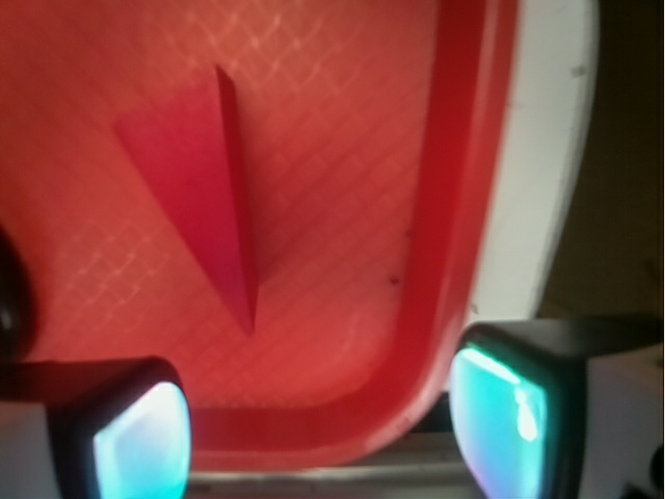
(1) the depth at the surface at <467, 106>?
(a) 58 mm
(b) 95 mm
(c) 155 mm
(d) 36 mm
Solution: b
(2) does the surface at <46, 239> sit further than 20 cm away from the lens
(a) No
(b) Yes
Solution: a
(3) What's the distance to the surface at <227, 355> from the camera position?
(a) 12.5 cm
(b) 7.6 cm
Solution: a
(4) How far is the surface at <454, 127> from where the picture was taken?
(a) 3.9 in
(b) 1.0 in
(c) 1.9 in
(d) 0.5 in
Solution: a
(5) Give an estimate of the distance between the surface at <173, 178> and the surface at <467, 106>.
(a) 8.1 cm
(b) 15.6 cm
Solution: a
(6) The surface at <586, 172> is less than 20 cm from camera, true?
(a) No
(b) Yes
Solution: b
